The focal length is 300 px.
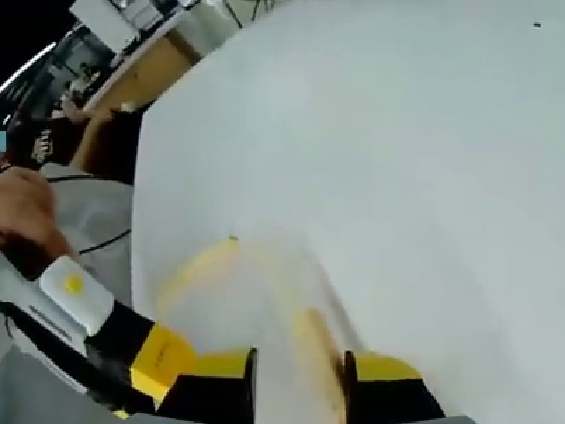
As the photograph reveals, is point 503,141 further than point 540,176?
Yes

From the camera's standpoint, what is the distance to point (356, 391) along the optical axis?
77 mm

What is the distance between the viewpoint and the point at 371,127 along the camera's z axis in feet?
0.820

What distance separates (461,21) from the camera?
25.7 cm

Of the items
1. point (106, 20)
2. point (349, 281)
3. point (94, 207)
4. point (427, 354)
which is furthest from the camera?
point (106, 20)

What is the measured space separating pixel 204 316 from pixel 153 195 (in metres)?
0.223

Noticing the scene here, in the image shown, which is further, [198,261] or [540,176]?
[198,261]

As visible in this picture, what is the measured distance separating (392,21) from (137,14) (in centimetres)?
495.0

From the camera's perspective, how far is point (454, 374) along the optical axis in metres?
0.131

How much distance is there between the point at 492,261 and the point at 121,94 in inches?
79.94

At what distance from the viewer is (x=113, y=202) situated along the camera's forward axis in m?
0.434

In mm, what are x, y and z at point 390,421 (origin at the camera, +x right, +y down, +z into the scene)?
(28, 55, 60)

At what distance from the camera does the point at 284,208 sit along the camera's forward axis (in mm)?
257

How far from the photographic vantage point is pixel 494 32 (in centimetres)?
22.5

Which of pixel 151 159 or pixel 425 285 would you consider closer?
pixel 425 285

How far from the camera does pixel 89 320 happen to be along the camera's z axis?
0.283 ft

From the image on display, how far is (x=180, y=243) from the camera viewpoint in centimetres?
31.3

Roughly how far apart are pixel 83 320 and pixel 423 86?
303 mm

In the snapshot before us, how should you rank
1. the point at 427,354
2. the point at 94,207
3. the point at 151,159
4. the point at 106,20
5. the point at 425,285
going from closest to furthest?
the point at 427,354 < the point at 425,285 < the point at 94,207 < the point at 151,159 < the point at 106,20

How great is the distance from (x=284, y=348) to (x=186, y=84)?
0.562m

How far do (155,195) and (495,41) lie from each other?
0.474m

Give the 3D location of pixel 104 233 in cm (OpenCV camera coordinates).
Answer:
(-26.7, 3.1, 39.0)

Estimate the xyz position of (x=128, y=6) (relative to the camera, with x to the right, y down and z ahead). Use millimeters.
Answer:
(-2449, -3244, 3377)
